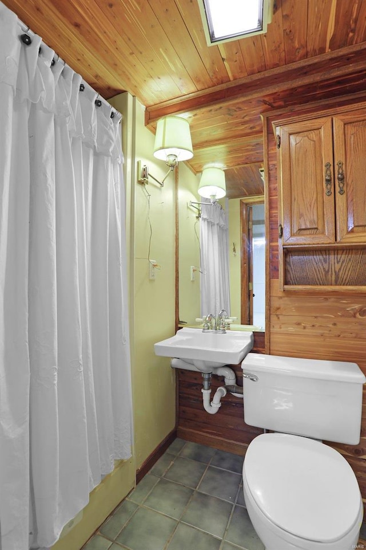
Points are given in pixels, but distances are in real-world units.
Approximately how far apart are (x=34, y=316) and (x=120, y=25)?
1343mm

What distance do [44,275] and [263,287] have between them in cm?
130

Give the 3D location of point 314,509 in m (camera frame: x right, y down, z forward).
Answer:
(0.43, 0.78, 0.91)

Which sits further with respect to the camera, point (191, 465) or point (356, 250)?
point (191, 465)

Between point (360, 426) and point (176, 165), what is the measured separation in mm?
1897

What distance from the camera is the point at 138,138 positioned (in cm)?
174

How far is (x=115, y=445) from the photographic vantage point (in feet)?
4.78

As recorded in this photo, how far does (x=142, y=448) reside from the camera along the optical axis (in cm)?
173

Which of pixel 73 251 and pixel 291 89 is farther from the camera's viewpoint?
pixel 291 89

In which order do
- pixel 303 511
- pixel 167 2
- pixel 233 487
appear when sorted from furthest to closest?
pixel 233 487
pixel 167 2
pixel 303 511

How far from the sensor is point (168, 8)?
3.86 ft

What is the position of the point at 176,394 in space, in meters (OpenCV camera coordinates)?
(-0.05, 0.94, 2.15)

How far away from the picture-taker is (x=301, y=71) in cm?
146

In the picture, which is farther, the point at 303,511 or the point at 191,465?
the point at 191,465

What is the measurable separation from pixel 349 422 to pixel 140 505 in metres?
1.19

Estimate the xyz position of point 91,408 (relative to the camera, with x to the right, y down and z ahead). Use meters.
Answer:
(-0.42, 0.62, 1.26)

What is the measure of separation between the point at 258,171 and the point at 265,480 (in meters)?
1.82

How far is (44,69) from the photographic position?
1.11 m

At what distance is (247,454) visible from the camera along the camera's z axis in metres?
1.20

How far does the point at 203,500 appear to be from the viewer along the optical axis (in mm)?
1545

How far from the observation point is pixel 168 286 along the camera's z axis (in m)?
2.07

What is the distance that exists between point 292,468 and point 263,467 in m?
0.11

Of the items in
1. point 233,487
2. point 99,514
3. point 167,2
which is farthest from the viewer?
point 233,487
